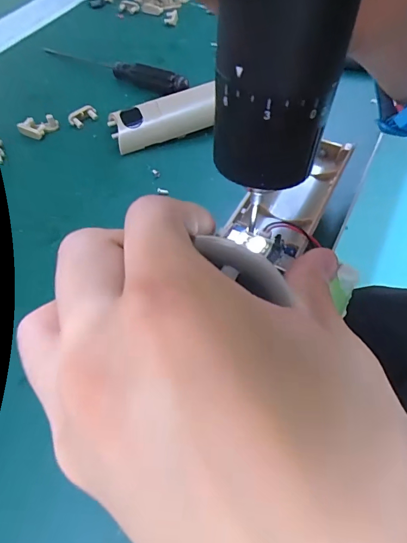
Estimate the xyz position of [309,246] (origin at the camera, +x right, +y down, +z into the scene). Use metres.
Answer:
(0.044, -0.010, 0.158)

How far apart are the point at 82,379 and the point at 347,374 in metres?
0.058

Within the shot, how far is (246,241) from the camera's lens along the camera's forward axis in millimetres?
147

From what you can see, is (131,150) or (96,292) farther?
(131,150)

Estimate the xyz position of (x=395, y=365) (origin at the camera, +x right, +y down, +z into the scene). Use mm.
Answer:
(138, 68, 274)

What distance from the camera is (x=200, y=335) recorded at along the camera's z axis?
7.6 centimetres

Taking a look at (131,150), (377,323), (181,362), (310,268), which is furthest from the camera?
(377,323)

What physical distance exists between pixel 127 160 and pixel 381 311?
22.8cm

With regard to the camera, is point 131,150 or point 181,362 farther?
point 131,150

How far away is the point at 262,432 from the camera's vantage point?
71 millimetres

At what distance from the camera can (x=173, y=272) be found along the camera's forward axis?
0.085 metres

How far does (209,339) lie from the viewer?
0.076 m

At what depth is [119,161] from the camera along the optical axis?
0.236 meters

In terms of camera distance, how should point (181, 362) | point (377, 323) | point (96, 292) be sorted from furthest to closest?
point (377, 323) > point (96, 292) > point (181, 362)

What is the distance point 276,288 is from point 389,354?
20.6cm

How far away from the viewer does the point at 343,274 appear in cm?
17.7

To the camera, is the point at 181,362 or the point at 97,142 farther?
the point at 97,142

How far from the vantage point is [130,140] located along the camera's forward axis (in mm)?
234

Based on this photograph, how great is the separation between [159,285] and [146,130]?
0.583 feet

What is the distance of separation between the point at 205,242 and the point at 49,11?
1.159ft

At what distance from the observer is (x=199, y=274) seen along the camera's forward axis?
0.086 metres

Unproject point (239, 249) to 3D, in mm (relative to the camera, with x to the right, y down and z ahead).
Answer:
(12, -8, 130)
